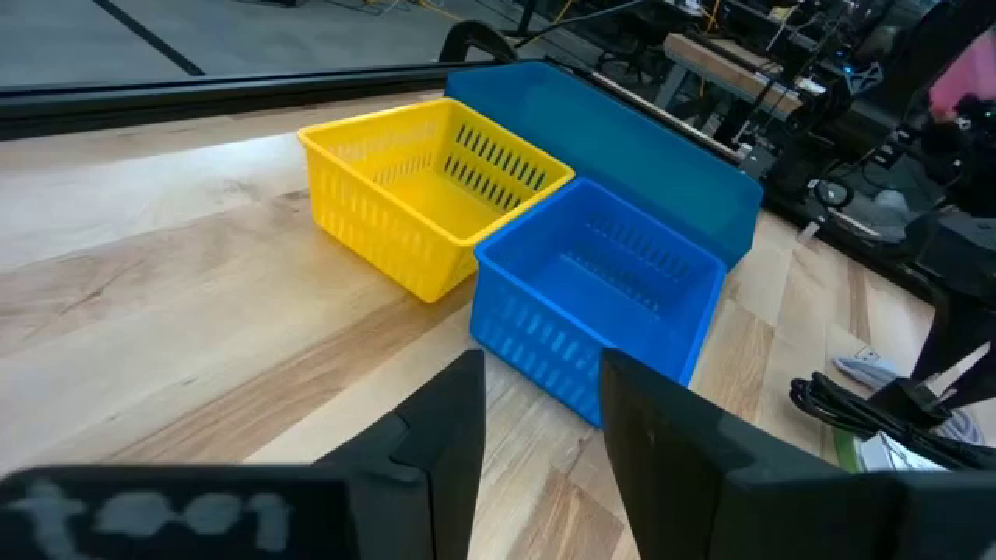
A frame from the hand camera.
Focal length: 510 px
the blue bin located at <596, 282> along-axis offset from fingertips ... 24.0 centimetres.
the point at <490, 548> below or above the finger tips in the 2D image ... Below.
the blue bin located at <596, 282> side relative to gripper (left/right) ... Right.
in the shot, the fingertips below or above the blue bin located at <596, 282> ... Below.
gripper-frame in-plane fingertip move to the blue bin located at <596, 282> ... Right by 5.6 centimetres / down by 6.4 centimetres.
